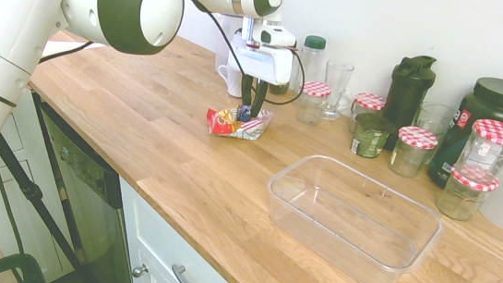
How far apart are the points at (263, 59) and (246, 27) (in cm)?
7.7
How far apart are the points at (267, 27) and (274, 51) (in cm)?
6.1
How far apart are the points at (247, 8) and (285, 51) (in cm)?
12.8
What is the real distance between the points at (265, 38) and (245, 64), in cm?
10.7
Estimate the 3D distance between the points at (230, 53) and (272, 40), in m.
0.181
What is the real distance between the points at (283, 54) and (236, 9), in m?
0.134
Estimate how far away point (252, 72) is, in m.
0.834
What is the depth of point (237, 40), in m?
0.857
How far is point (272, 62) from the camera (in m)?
0.769
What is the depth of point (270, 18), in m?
0.759
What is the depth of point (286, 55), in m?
0.763
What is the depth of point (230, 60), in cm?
89.8
